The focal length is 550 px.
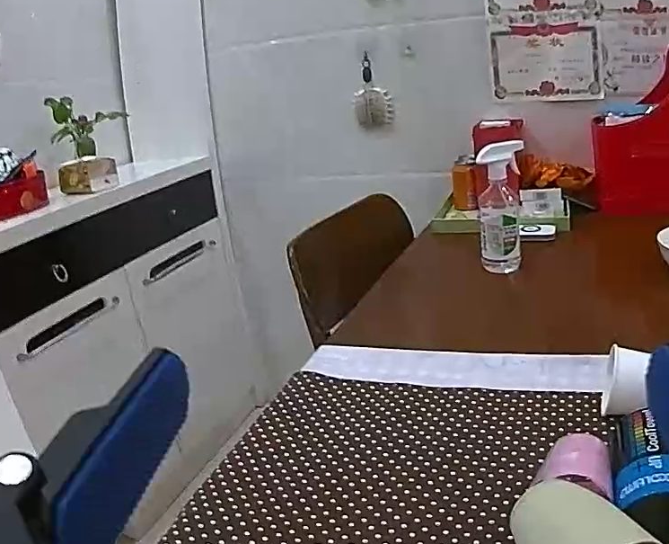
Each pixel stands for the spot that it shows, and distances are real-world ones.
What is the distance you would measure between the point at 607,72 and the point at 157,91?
1318 millimetres

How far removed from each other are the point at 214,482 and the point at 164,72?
1.420 m

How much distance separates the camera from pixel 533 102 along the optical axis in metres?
1.243

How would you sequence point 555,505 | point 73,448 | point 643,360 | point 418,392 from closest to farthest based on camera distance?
point 73,448, point 555,505, point 643,360, point 418,392

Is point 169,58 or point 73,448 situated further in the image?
point 169,58

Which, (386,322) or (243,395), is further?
(243,395)

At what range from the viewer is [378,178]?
147.5 cm

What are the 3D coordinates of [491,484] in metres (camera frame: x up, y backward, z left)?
(-0.192, -0.452, -0.132)

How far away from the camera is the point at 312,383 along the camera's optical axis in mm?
660

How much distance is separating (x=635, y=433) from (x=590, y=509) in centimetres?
10.5

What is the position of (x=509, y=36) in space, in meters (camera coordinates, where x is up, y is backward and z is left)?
(0.568, -1.206, -0.419)

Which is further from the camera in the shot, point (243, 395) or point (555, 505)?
point (243, 395)

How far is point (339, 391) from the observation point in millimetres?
638

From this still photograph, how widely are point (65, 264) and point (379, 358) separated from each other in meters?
0.804

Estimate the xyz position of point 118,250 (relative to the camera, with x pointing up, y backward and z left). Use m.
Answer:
(0.039, -1.292, 0.535)

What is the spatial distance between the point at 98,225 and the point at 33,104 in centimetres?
47.2

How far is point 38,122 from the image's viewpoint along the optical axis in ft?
4.512

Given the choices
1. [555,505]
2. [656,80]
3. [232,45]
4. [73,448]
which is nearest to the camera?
[73,448]

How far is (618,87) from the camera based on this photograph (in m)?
1.148

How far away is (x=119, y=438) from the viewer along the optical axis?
9.0 centimetres

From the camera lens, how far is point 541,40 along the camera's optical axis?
1.180 metres

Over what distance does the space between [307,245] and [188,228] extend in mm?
695

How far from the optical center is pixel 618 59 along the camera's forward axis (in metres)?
1.122
